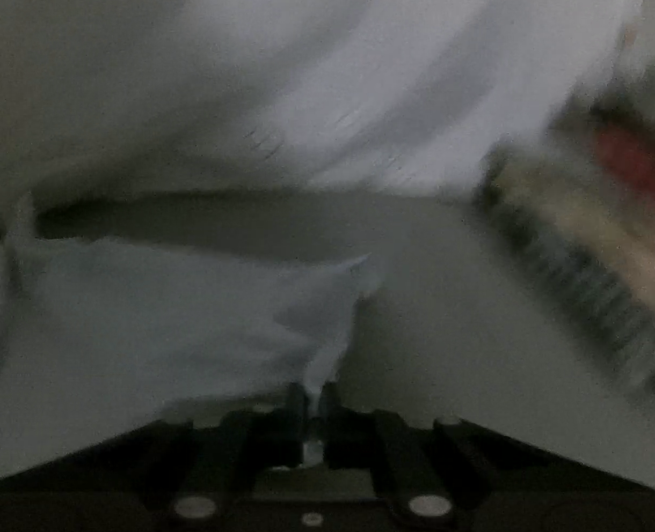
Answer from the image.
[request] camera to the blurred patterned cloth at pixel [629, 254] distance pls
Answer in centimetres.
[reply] It's about 22.5 centimetres away.
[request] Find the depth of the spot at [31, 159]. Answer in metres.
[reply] That's 0.228 metres.
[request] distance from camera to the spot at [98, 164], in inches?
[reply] Looks like 10.1 inches.
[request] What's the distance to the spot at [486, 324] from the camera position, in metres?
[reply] Depth: 0.242 metres.
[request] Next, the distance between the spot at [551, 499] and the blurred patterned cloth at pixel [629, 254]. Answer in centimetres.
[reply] roughly 25.4 centimetres
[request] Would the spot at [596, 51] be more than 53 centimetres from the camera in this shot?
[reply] nope
